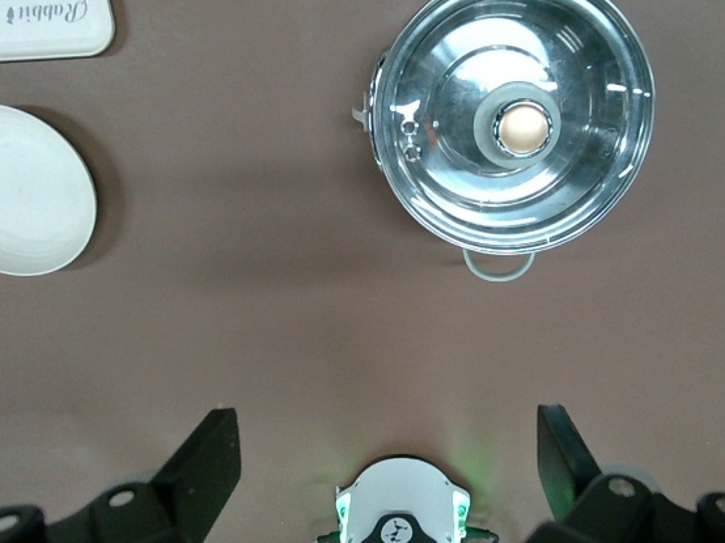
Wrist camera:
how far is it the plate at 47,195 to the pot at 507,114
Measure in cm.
Looks like 54.3 cm.
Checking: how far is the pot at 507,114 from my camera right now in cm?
Somewhere near 38.3 cm.
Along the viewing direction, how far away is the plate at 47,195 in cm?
It's 58.6 cm away.
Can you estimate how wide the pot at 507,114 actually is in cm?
I'd say 24.2 cm.
